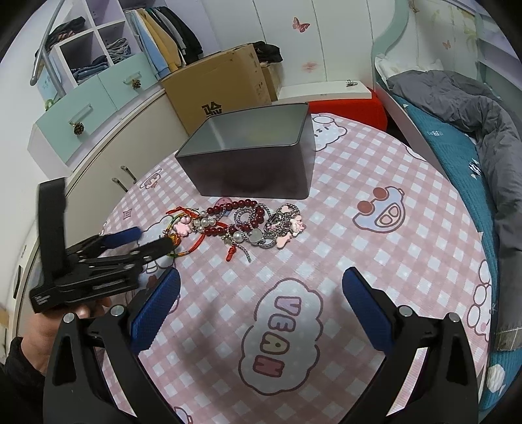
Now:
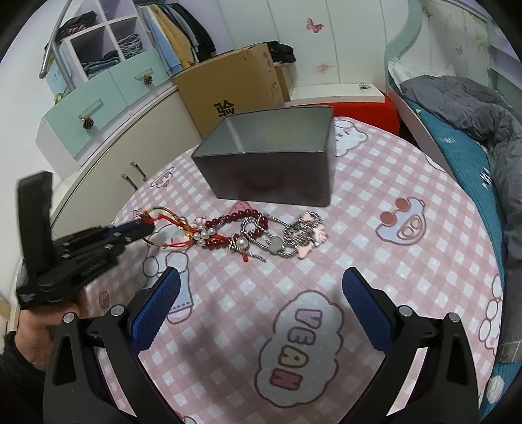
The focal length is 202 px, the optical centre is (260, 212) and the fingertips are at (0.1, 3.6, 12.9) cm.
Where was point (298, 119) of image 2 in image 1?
[276, 117]
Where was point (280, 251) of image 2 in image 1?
[260, 243]
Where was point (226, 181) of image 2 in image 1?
[209, 179]
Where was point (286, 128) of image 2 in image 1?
[263, 125]
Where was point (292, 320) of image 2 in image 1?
[272, 307]
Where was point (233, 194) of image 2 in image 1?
[216, 191]
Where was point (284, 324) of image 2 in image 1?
[265, 312]
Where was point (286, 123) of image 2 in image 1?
[265, 121]
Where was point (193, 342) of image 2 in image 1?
[180, 333]
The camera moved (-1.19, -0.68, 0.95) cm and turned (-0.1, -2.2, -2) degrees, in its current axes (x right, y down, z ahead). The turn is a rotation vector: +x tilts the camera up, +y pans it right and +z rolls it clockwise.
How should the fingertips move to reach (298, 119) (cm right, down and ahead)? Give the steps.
Same point in image 1: (276, 117)
Lens distortion: too large to triangulate
Depth by eye ≈ 18.9 cm
Right of the camera ≈ 3.9 cm
Down from the camera ≈ -9.5 cm
Offset = (right, down, depth) - fingertips = (3.9, -9.5, 18.9) - (0.1, 3.6, 12.9) = (3.8, -13.1, 6.0) cm
Is that point where the fingertips would close? no
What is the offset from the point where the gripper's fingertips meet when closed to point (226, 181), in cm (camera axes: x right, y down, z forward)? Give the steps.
Same point in image 1: (209, 179)
Lens distortion: small
With the camera's turn undone = (209, 179) rotated by (0.1, 2.2, 2) degrees = (218, 177)
Disparity in x = 218 - 226 = -8 px, too small to triangulate
Depth by eye ≈ 21.5 cm
Right of the camera = (x - centre x) × depth / focal length = (226 - 260) × 21.5 / 202 = -3.6 cm
Down from the camera = (y - centre y) × depth / focal length = (181 - 212) × 21.5 / 202 = -3.3 cm
Offset = (right, down, depth) - fingertips = (-3.6, -3.3, 21.5) - (0.1, 3.6, 12.9) = (-3.7, -6.9, 8.6) cm
Is that point where the fingertips would close? no
